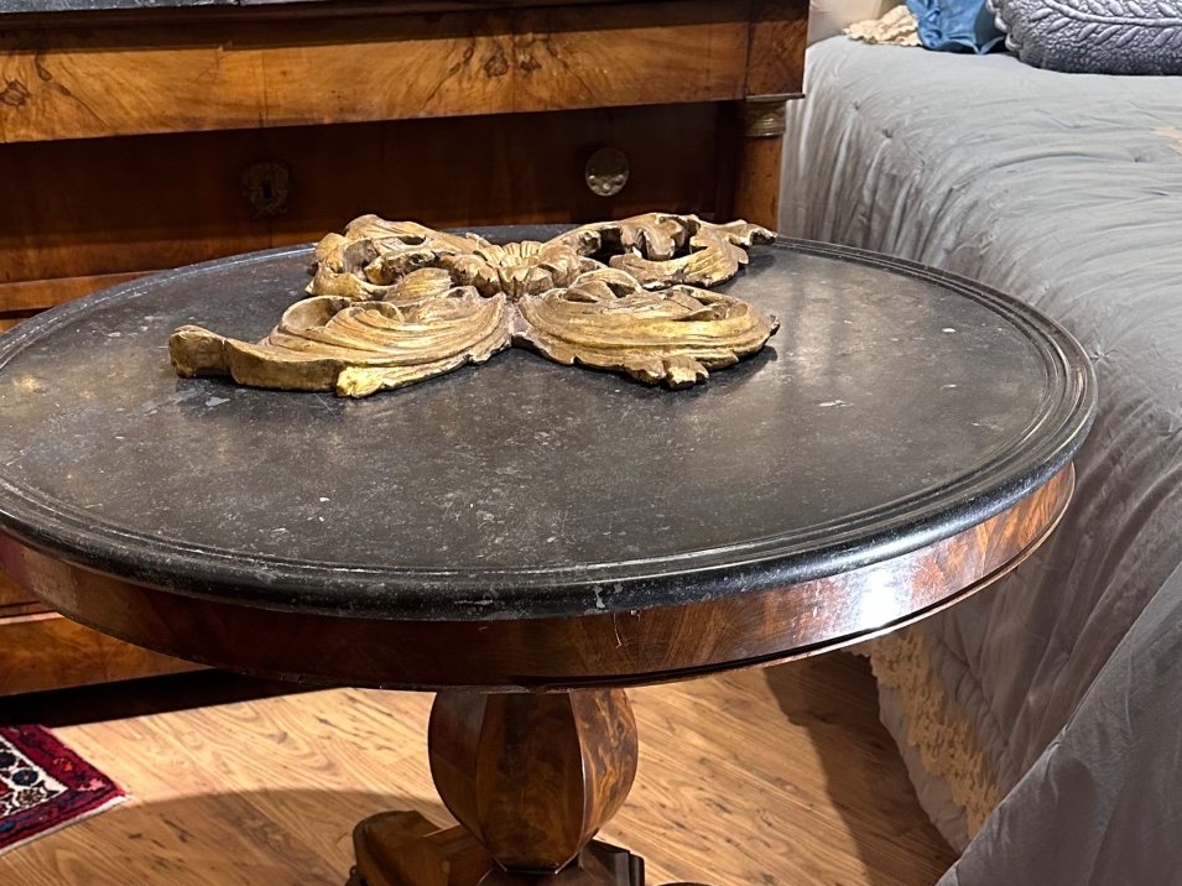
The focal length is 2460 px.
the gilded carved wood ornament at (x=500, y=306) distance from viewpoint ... 77.6in
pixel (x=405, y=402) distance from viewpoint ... 72.1in
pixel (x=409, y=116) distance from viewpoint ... 100.7in
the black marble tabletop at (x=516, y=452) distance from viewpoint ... 68.3in
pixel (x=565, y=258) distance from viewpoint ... 80.2in
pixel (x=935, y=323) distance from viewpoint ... 77.5in
